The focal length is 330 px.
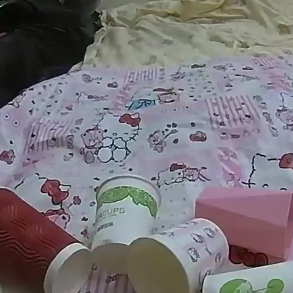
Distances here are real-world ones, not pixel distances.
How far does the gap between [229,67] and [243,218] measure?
1.866 feet

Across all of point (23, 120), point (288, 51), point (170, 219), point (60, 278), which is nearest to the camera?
point (60, 278)

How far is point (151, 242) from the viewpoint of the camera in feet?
0.782

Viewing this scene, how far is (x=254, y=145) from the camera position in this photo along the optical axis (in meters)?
0.453

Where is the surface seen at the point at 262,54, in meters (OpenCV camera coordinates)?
(0.325, -0.277, 0.864)

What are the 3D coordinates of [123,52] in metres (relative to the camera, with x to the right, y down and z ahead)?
(-0.073, -0.321, 1.069)

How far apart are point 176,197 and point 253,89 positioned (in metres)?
0.330

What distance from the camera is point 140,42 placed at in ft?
3.868

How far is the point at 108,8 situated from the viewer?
1596 millimetres

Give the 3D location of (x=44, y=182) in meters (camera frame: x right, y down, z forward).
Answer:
(-0.146, 0.048, 0.451)

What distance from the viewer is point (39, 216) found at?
11.97 inches

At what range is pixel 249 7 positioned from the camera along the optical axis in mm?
1242

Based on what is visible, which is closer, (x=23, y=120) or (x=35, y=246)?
(x=35, y=246)

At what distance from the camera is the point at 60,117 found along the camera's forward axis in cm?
63.5

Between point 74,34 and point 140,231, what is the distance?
1080 millimetres

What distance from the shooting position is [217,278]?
0.732 feet

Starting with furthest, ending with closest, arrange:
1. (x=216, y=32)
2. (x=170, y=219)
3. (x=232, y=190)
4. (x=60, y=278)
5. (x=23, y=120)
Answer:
(x=216, y=32) > (x=23, y=120) > (x=170, y=219) > (x=232, y=190) > (x=60, y=278)

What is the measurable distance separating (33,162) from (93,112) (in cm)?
18.0

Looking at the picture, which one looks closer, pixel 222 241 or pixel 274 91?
pixel 222 241

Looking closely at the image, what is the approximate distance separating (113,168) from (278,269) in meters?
0.312

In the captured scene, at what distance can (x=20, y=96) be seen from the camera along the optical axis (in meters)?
0.635

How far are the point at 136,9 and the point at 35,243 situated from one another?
56.43 inches

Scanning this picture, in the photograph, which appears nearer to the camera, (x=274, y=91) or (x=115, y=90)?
(x=274, y=91)
